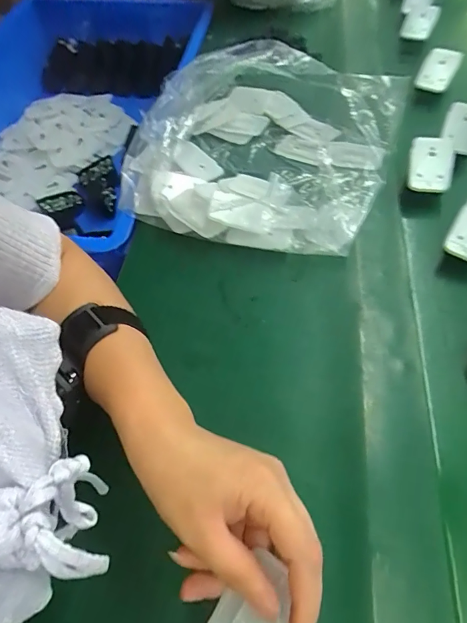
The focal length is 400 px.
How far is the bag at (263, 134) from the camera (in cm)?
46.0
